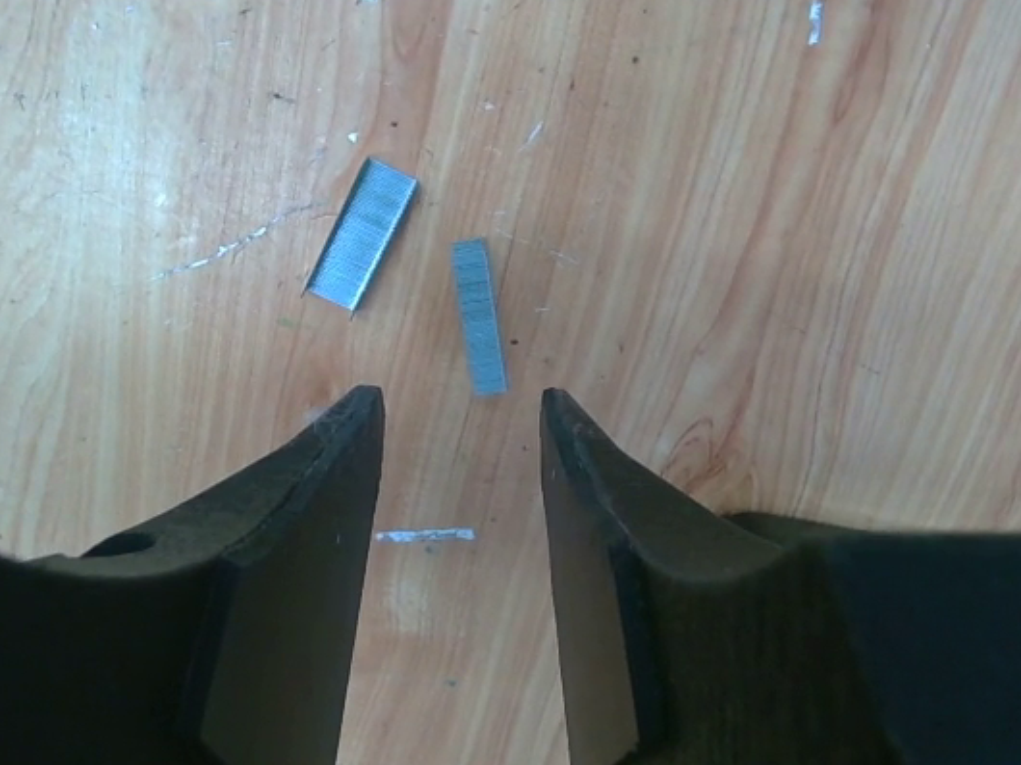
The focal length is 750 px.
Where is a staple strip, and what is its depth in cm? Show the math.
Location: (378, 199)
Opposite edges: (329, 299), (393, 170)
Size in the image = √((393 - 329)² + (299 - 170)²) = 144 px
True size ≈ 3.4 cm
Distance from the camera = focal length · true size / size in the image = 750 · 3.4 / 144 = 17.7 cm
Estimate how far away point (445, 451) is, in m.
0.192
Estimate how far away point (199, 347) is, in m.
0.179
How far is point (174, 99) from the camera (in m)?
0.161
